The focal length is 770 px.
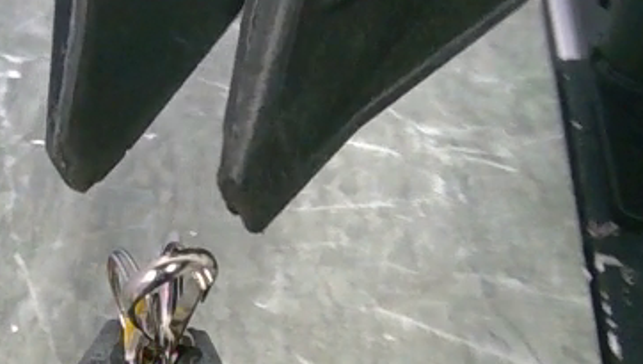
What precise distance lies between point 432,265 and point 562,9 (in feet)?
0.64

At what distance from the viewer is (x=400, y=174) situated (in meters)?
0.39

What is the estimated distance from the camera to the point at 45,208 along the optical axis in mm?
388

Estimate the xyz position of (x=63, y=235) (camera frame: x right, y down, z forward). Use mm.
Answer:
(-131, 27, 374)

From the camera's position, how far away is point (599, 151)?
1.257 ft

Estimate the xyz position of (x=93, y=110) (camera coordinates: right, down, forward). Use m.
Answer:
(-0.044, -0.014, 0.145)

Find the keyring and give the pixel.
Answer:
(164, 284)

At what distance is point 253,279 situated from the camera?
347 millimetres

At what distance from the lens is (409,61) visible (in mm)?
146

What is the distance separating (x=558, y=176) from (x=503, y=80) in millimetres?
72

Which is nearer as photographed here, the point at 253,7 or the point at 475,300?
the point at 253,7

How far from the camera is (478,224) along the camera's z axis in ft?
1.18

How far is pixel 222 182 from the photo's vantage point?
12.1 cm

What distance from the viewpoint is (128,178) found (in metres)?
0.40

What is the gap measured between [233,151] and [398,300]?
0.23 m

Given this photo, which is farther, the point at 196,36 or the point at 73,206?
the point at 73,206

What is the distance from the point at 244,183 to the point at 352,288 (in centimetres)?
22.8

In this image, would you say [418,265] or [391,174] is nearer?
[418,265]
